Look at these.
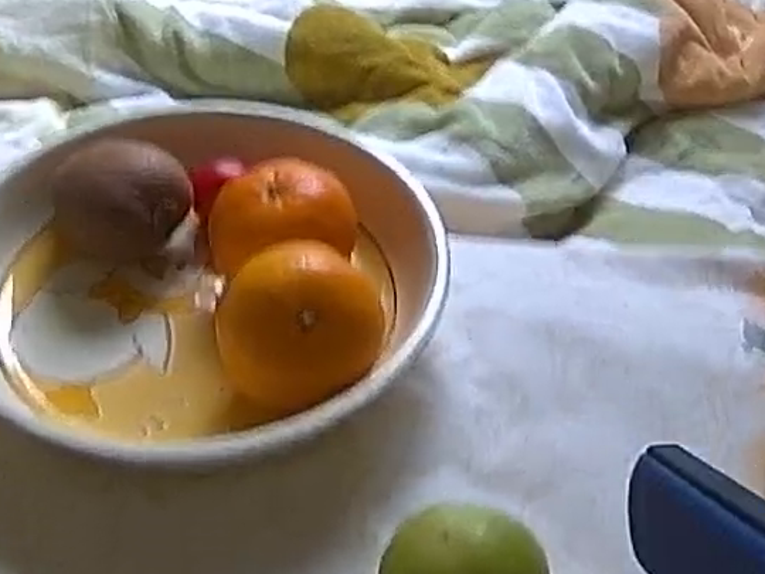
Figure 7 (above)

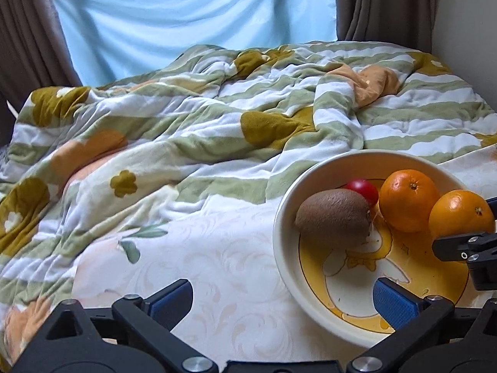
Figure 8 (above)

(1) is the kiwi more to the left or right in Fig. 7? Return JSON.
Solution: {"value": "left"}
